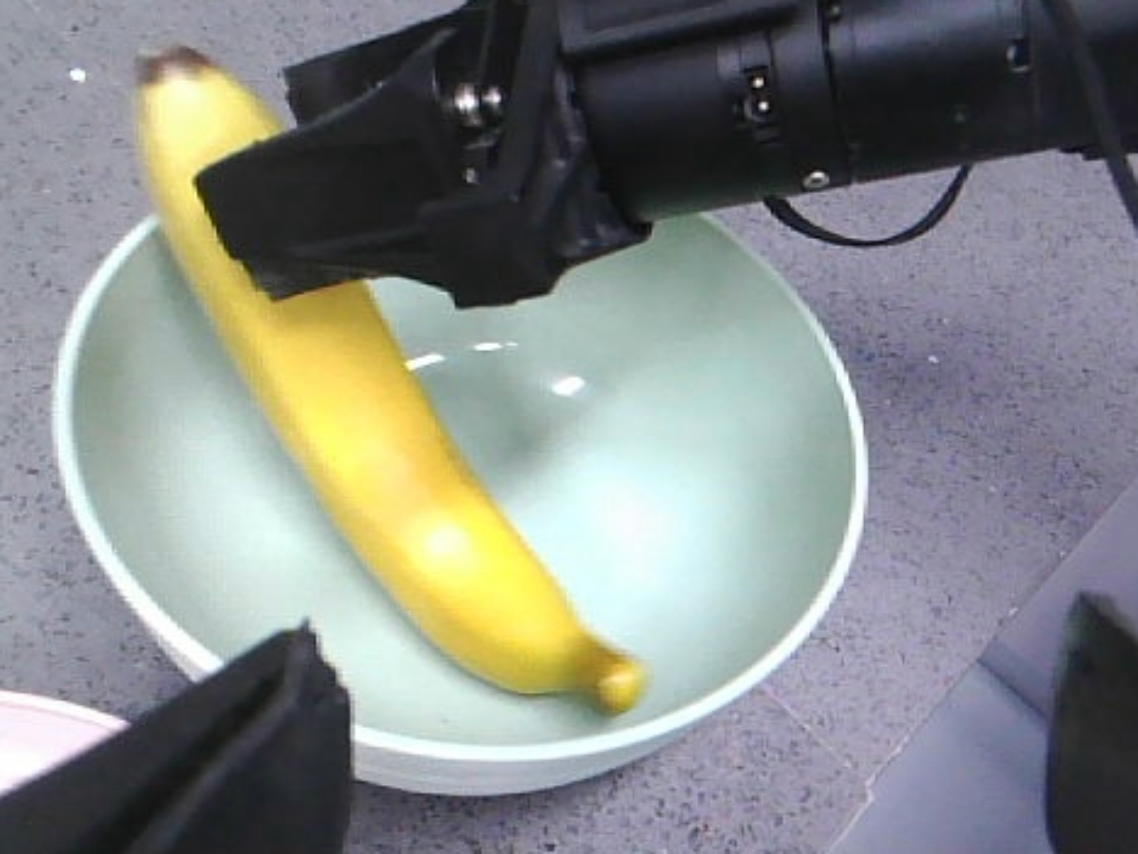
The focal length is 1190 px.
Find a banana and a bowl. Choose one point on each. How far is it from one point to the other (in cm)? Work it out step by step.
Banana: pixel (319, 356), depth ≈ 30.0 cm
Bowl: pixel (660, 417), depth ≈ 38.2 cm
Offset in the image plane ≈ 8.1 cm
Depth offset = 38.2 - 30.0 = 8.2 cm
Distance = √(offset in the image plane² + depth offset²) = √(8.1² + 8.2²) = 11.5 cm
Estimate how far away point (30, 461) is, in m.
0.36
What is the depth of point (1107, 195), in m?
0.60
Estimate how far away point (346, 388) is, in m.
0.30
